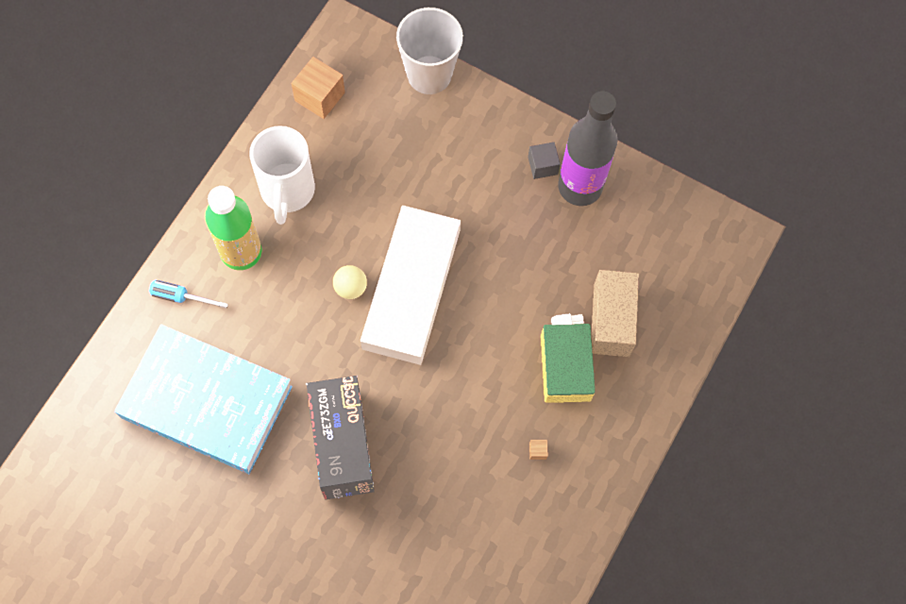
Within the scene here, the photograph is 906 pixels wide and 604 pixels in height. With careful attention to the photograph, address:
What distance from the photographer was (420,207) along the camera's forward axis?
1.69m

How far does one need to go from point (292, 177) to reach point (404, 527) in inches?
17.76

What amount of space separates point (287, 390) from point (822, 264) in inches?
54.90

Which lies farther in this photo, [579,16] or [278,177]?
[579,16]

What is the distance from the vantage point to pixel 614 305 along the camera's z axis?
1.59m

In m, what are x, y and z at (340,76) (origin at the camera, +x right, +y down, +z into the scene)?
(-0.149, -0.298, 1.691)

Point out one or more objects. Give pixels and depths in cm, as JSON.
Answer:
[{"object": "box", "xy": [614, 312], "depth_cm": 158.3}, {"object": "bottle", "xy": [232, 229], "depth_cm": 153.4}]

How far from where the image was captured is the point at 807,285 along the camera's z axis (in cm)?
257.4

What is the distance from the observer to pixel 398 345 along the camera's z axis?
1582mm

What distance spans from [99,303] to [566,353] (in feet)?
4.17

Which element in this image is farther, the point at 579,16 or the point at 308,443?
the point at 579,16

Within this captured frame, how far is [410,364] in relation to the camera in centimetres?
161.3

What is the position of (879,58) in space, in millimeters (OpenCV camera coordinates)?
(917, -523, 2750)

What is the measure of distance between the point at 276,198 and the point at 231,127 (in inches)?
44.47

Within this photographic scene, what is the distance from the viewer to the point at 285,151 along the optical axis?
166.3 centimetres

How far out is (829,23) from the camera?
9.110 feet

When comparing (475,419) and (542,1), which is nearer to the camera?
(475,419)

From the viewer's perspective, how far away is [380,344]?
1582 millimetres
